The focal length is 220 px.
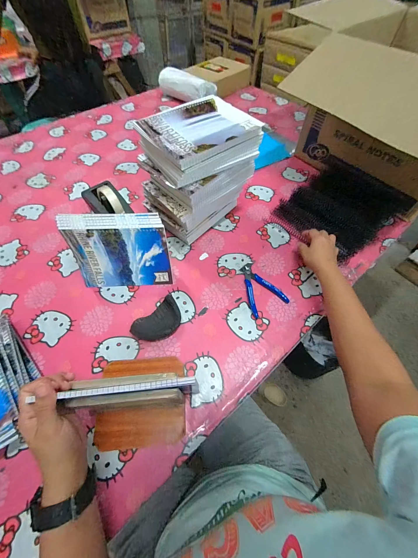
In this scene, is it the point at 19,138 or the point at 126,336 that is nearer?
the point at 126,336

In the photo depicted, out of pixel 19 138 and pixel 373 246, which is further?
pixel 19 138

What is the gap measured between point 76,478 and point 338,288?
467mm

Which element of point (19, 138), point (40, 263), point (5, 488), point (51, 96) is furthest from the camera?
point (51, 96)

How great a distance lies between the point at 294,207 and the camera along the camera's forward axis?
62.0 cm

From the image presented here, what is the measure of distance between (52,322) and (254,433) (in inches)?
18.67

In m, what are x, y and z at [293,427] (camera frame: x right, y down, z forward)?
(0.397, 0.701, 1.047)

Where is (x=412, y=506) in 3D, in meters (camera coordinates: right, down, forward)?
(0.170, 0.190, 0.185)

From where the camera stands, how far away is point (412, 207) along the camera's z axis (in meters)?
0.571

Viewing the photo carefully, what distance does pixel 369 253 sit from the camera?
557 millimetres

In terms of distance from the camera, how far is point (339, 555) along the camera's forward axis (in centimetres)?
17.6

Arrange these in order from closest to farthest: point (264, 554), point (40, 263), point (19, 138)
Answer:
point (264, 554) < point (40, 263) < point (19, 138)

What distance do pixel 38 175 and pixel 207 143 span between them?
648 mm

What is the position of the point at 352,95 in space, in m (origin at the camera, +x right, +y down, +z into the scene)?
(0.339, -0.433, 0.524)

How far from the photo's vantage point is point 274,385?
3.732 ft

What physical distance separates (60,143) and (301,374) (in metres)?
1.491

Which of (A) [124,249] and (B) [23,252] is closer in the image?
(A) [124,249]

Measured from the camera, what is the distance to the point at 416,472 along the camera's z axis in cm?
20.0

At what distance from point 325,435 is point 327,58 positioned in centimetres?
135.5

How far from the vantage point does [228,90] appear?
1.050m

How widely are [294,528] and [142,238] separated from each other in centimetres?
43.9

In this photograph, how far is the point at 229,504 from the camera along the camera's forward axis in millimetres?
276

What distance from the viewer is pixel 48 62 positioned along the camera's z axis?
125.4 centimetres
